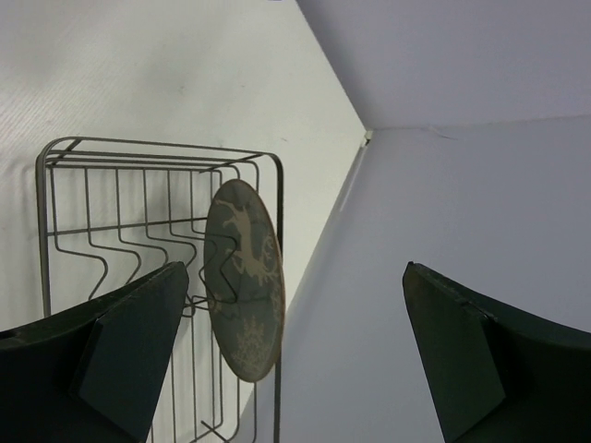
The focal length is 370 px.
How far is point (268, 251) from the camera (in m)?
0.336
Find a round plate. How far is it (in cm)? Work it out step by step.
Location: (246, 278)
Edges: (232, 179), (255, 382)
Apparent size = sqrt((255 - 232)**2 + (382 - 179)**2) = 204 px
Real size ~ 20.5 cm
Distance from the camera = focal length * real size / apparent size = 370 * 20.5 / 204 = 37.2 cm
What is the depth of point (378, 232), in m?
0.673
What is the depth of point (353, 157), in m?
0.780
